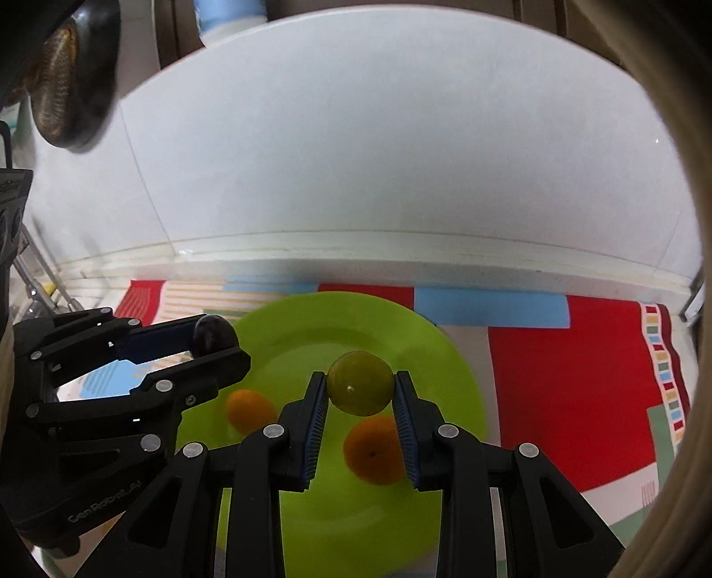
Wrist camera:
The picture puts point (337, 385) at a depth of 111 mm.
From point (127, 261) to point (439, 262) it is 403 mm.
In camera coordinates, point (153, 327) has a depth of 110 mm.
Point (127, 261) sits 280 mm from the camera.
